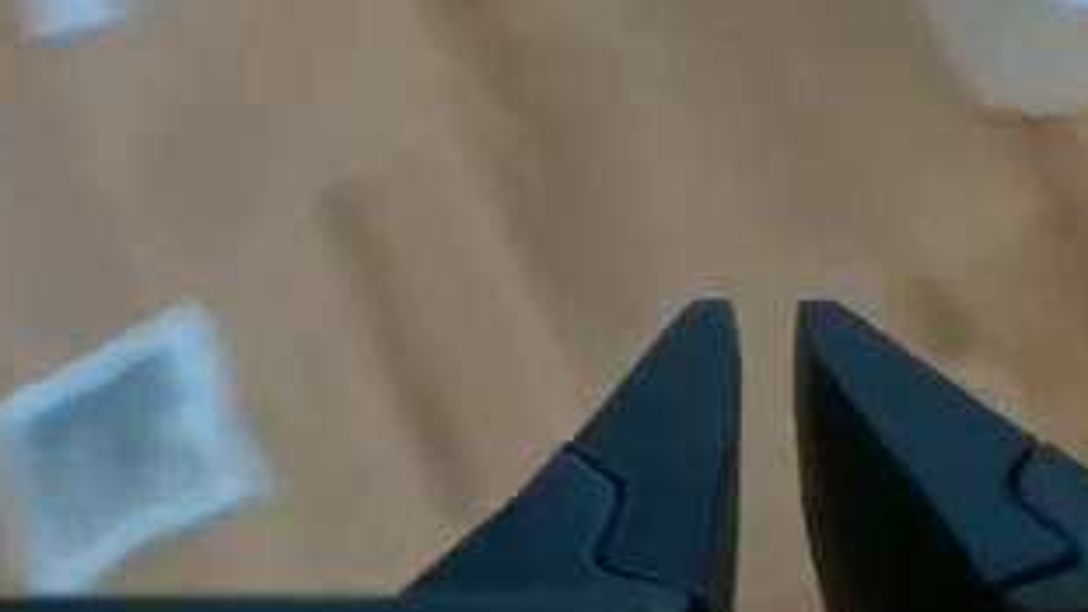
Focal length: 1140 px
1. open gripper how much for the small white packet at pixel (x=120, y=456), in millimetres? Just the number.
60
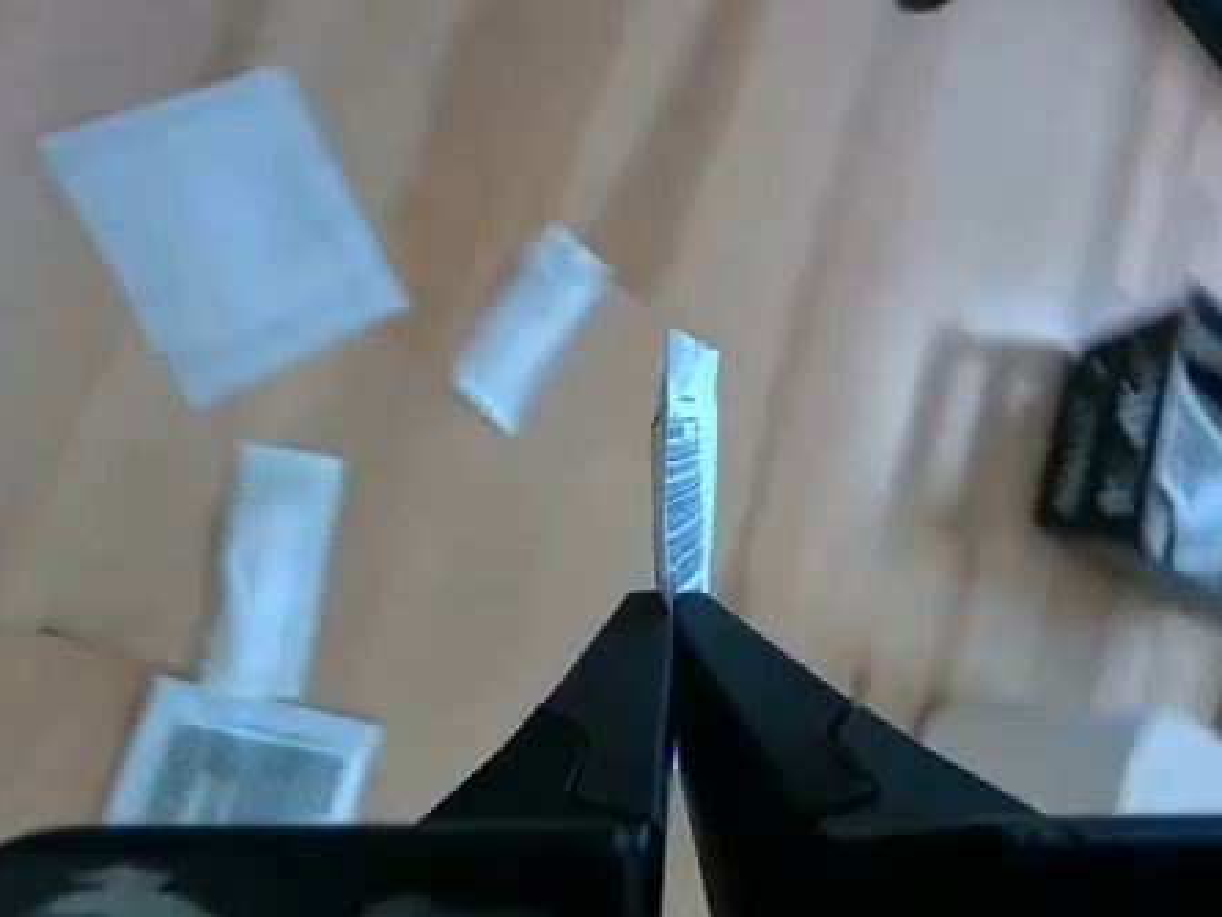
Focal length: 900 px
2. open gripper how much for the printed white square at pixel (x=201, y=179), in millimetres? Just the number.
60
